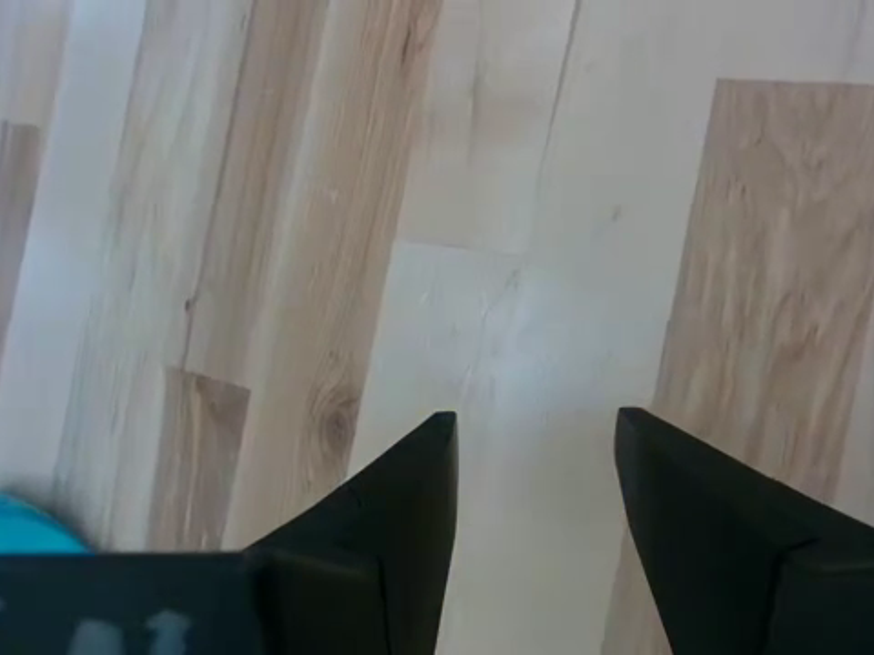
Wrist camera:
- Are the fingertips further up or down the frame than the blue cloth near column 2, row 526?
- Up.
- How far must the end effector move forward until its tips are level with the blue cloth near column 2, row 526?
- Approx. 8.3 centimeters.
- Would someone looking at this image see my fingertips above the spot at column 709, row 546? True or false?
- True.
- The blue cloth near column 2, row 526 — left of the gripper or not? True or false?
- true
